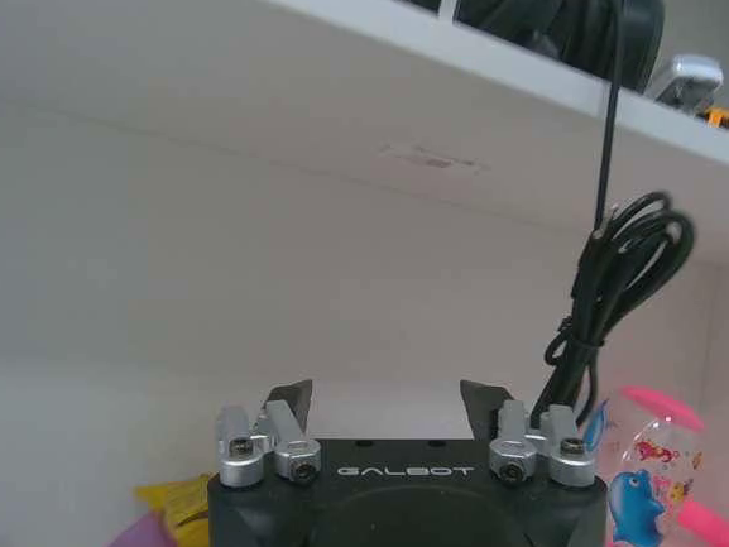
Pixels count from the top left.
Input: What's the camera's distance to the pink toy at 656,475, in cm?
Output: 46
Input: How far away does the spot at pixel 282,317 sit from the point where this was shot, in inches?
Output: 18
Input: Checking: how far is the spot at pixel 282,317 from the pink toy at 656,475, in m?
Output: 0.38
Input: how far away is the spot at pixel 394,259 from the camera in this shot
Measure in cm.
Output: 48
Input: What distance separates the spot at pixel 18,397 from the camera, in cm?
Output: 37
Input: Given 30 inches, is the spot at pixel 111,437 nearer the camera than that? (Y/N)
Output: Y
